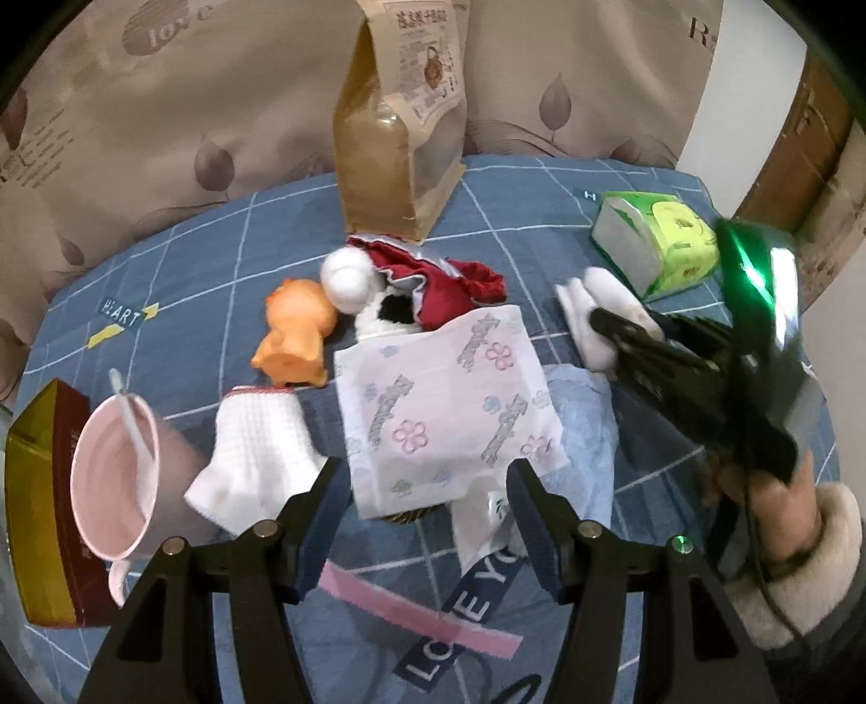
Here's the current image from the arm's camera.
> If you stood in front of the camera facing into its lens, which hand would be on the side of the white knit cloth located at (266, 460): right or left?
Right.
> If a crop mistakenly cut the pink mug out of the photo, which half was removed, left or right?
Left.
